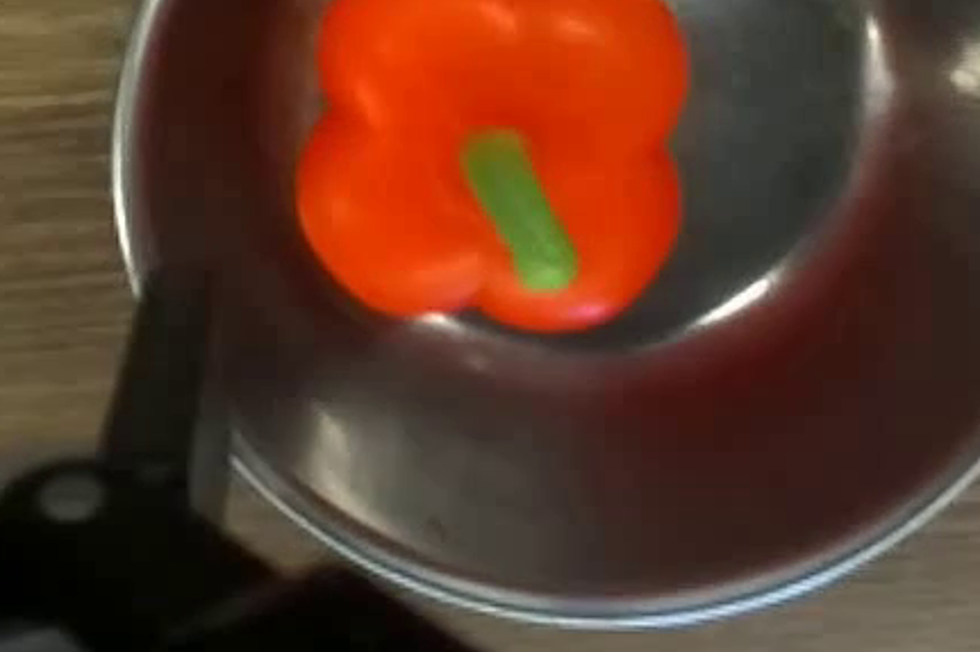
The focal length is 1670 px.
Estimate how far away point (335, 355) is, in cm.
23.5
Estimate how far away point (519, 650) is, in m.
0.27
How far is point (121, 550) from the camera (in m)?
0.11
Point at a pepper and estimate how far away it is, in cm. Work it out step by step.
Location: (503, 67)
Endpoints: (319, 118), (666, 151)
Apparent size = sqrt((666 - 319)^2 + (151 - 118)^2) = 349 px
Real size: about 4.7 cm
Depth = focal length * real size / apparent size = 1670 * 4.7 / 349 = 22.5 cm
